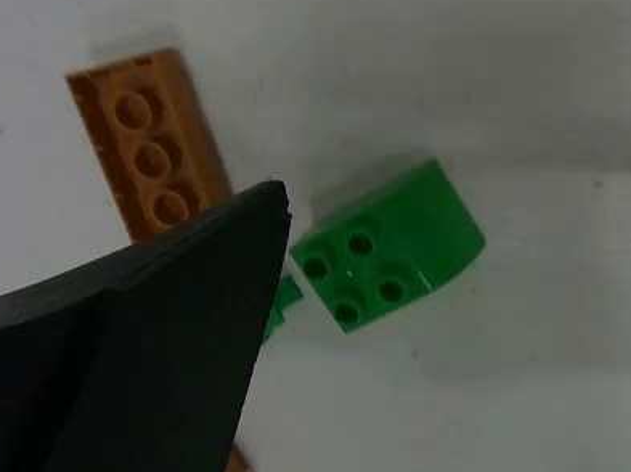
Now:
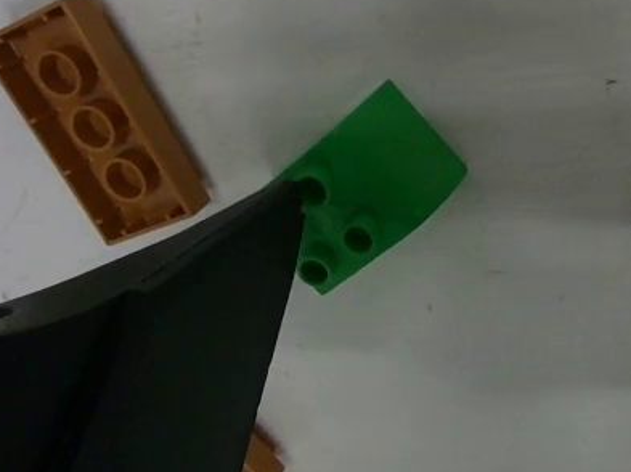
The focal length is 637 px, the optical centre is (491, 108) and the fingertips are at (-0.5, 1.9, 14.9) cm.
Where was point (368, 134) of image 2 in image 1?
[397, 191]
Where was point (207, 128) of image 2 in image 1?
[249, 171]
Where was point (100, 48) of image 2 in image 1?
[174, 95]
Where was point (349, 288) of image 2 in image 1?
[375, 329]
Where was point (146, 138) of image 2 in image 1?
[197, 175]
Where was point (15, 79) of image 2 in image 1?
[92, 111]
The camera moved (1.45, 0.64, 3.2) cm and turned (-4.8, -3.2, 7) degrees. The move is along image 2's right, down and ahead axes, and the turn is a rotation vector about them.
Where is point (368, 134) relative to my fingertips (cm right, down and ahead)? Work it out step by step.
Same point in image 1: (397, 191)
Lens distortion: small
Without the rotation = (397, 191) rotated by (4.8, 3.2, -7) degrees = (441, 145)
Shift in x = 441 − 368 = 73 px
Pixels from centre = 441 − 491 = -50 px
Depth = (focal length × move right − pixels from centre × move ahead) ÷ shift = (637 × 1.45 − (-50) × 3.2) ÷ 73 = (923.65 − (-160)) ÷ 73 = 1083.65 ÷ 73 = 14.8 cm
Right of the camera = (x − centre x) × depth ÷ focal length = (368 − 491) × 14.8 ÷ 637 = -2.9 cm
Down from the camera = (y − centre y) × depth ÷ focal length = (134 − 108) × 14.8 ÷ 637 = 0.6 cm
Offset = (right, down, depth) − fingertips = (-2.9, 0.6, 14.8) − (-0.5, 1.9, 14.9) = (-2.4, -1.3, -0.1) cm
Between the fingers? maybe
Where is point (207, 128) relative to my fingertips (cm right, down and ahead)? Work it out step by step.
Same point in image 1: (249, 171)
Lens distortion: small
Without the rotation = (249, 171) rotated by (4.8, 3.2, -7) degrees = (296, 143)
Shift in x = 296 − 207 = 89 px
Pixels from centre = 296 − 491 = -195 px
Depth = (focal length × move right − pixels from centre × move ahead) ÷ shift = (637 × 1.45 − (-195) × 3.2) ÷ 89 = (923.65 − (-624)) ÷ 89 = 1547.65 ÷ 89 = 17.4 cm
Right of the camera = (x − centre x) × depth ÷ focal length = (207 − 491) × 17.4 ÷ 637 = -7.8 cm
Down from the camera = (y − centre y) × depth ÷ focal length = (128 − 108) × 17.4 ÷ 637 = 0.5 cm
Offset = (right, down, depth) − fingertips = (-7.8, 0.5, 17.4) − (-0.5, 1.9, 14.9) = (-7.3, -1.4, 2.5) cm
Between the fingers? no
